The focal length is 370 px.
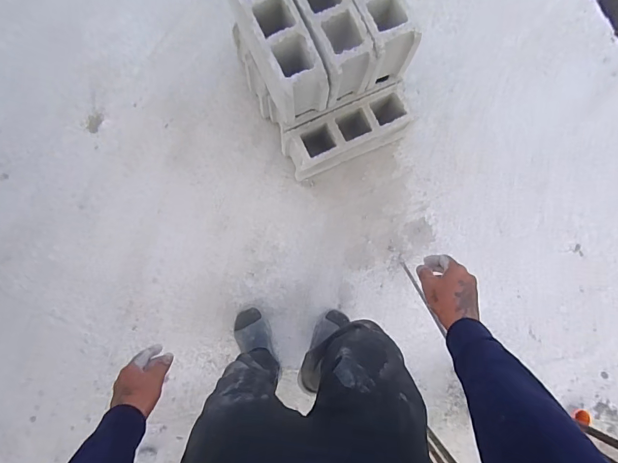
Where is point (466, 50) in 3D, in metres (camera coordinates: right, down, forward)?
(0.544, -0.627, 1.262)

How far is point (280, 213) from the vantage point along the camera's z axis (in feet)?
3.922

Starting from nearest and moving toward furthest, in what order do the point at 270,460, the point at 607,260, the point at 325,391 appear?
the point at 270,460 → the point at 325,391 → the point at 607,260

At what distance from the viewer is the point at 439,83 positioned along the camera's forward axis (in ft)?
4.094

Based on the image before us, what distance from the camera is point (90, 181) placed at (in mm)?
1158

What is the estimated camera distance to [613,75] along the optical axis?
4.180 ft

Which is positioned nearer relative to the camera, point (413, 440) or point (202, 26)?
point (413, 440)

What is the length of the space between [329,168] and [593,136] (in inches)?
35.64

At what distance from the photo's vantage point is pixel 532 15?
1.273 m

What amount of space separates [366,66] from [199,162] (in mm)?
613

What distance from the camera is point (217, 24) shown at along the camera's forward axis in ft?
3.982

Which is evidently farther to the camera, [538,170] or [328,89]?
[538,170]

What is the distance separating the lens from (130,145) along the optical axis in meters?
1.181

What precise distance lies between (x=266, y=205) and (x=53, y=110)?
752 millimetres

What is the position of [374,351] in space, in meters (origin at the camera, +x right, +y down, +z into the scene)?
(0.110, 0.201, 0.641)

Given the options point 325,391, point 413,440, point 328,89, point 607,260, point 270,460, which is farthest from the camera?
point 607,260

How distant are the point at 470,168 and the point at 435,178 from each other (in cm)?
12.1

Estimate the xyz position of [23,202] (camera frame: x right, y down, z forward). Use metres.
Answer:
(-0.878, -0.088, 1.136)

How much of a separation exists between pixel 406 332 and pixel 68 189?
1.149m

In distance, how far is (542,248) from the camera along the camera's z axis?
124.2 cm

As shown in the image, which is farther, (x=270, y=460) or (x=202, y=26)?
(x=202, y=26)

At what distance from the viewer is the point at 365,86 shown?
3.312ft

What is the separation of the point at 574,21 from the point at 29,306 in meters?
2.034
